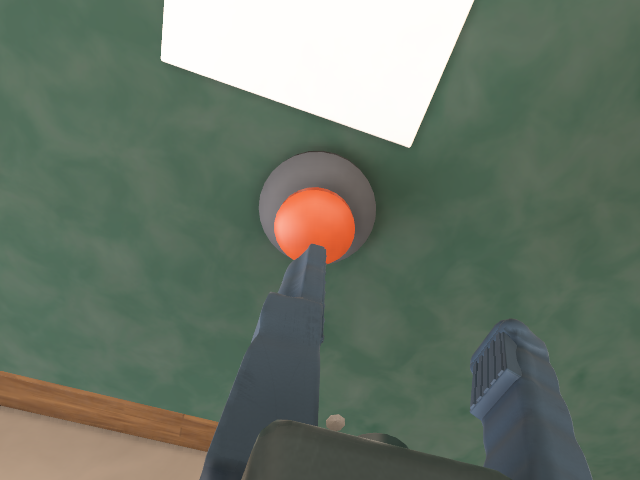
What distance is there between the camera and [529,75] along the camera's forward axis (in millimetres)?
172

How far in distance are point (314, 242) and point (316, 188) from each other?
34 mm

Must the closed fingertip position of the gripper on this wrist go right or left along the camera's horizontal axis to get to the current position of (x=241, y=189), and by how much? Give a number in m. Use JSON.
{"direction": "left", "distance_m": 0.062}

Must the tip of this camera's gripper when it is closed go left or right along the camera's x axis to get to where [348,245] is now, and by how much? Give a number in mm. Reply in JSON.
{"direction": "right", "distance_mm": 19}

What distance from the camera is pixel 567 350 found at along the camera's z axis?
26.1 centimetres

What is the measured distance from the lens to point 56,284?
0.252 m

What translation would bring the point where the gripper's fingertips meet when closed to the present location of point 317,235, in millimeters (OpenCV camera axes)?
(-1, -21, 16)

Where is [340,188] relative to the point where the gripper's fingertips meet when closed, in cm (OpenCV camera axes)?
(1.5, -5.5, 3.6)

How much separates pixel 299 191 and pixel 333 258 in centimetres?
4.9

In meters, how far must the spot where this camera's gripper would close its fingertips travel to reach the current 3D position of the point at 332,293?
0.101

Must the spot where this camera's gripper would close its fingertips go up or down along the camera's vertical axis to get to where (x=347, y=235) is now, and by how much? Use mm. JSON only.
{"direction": "up", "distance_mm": 21}

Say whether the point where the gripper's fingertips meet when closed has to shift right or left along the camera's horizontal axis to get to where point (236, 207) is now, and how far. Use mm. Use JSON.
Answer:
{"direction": "left", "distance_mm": 68}

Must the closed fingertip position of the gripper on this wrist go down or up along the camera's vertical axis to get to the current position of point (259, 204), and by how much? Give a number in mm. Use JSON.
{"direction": "up", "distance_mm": 45}

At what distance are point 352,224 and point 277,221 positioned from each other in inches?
1.86

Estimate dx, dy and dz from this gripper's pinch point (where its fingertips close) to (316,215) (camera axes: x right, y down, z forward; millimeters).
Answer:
(-2, -33, 11)

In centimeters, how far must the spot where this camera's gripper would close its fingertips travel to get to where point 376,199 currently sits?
8.9

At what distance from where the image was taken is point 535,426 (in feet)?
0.258

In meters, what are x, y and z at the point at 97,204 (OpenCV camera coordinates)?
(-0.185, -0.029, 0.218)

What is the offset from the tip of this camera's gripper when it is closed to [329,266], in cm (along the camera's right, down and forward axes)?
(0.9, 0.5, 8.4)

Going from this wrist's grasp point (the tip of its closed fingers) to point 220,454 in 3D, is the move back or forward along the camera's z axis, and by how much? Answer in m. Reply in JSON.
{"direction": "back", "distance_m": 0.104}
